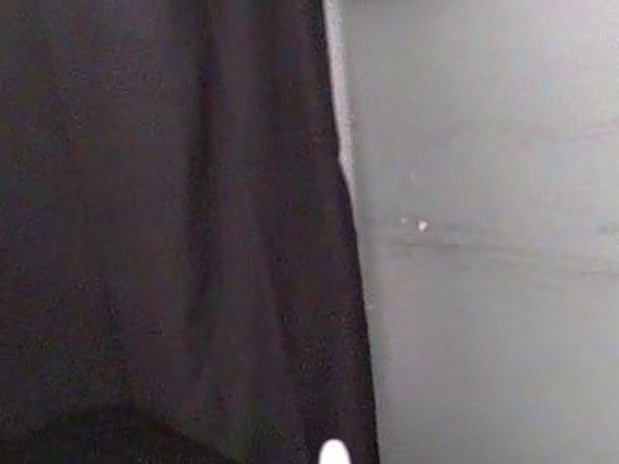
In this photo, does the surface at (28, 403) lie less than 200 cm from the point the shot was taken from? Yes
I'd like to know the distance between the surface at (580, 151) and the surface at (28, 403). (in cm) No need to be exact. Around 65 cm
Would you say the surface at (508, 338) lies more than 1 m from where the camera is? No
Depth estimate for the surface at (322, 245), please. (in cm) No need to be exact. Around 90 cm
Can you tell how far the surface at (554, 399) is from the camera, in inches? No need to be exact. Around 31 in
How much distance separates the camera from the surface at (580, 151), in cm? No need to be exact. Around 71 cm
